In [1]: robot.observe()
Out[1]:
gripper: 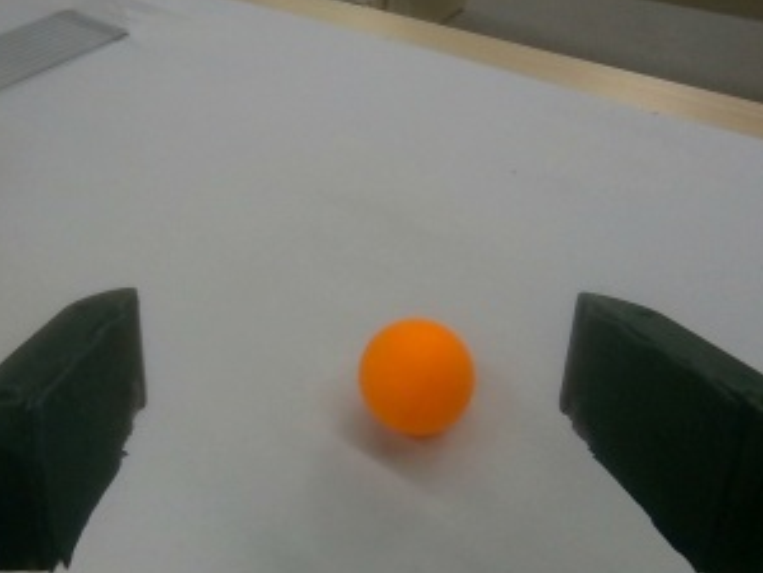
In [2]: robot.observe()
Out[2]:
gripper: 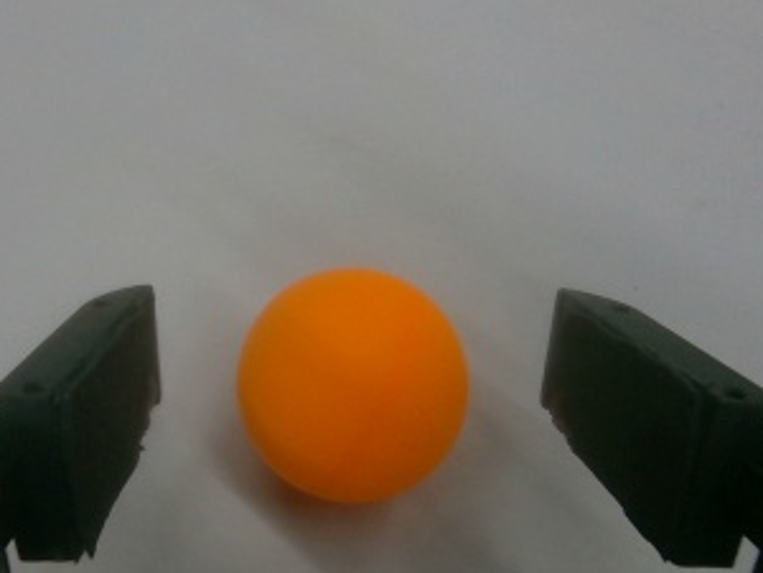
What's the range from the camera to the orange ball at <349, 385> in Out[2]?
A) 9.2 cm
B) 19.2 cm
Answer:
A
